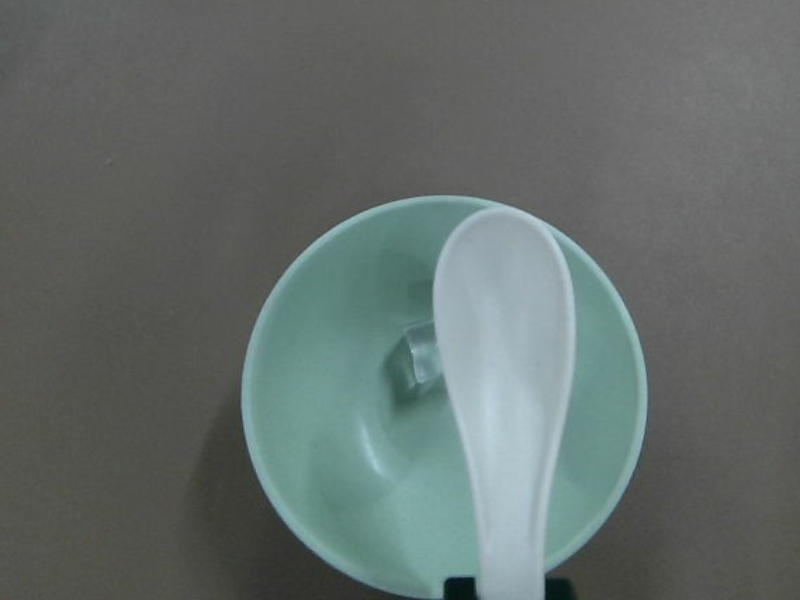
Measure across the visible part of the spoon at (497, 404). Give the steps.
Actual size: about 3.2 cm
Opposite edges: (452, 406), (569, 401)
Apparent size = sqrt((569 - 452)^2 + (406 - 401)^2) = 117 px
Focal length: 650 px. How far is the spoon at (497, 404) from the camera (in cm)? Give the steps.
Distance from the camera = focal length * actual size / apparent size = 650 * 3.2 / 117 = 17.8 cm
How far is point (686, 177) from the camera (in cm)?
31.0
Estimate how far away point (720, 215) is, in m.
0.303
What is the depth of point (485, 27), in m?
0.340
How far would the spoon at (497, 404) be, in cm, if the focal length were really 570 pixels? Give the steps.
Distance from the camera = focal length * actual size / apparent size = 570 * 3.2 / 117 = 15.6 cm
